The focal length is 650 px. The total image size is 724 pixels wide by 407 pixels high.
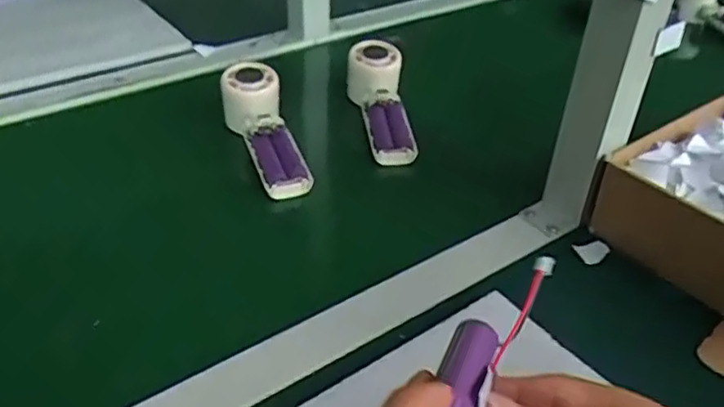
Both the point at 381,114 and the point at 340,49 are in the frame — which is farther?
the point at 340,49

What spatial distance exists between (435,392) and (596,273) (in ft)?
1.10

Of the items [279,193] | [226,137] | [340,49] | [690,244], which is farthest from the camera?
[340,49]

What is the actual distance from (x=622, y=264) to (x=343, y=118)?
0.34m

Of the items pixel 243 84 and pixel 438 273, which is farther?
pixel 243 84

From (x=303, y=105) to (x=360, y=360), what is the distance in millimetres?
535

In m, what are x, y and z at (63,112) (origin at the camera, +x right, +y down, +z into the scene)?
(-0.319, -0.097, 0.696)

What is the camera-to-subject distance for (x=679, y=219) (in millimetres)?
481

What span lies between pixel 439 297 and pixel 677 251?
190 mm

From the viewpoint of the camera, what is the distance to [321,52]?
84.3 centimetres

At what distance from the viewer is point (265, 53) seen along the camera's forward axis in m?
0.82

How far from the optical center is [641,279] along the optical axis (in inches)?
20.18

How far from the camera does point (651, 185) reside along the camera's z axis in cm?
49.0

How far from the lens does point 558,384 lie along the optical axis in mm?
271

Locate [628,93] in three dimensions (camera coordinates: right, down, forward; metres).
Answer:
(0.222, -0.091, 0.543)

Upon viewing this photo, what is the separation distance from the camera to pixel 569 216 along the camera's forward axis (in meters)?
0.56

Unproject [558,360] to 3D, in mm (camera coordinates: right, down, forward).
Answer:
(134, 106, 443)

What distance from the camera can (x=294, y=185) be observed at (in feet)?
1.90

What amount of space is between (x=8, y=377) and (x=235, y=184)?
0.26 metres

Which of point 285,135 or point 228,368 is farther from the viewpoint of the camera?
point 285,135

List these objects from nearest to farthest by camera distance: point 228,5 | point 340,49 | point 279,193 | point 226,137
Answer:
point 279,193 < point 226,137 < point 340,49 < point 228,5

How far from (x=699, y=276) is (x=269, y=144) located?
38.2 centimetres

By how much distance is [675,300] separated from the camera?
48.4 cm
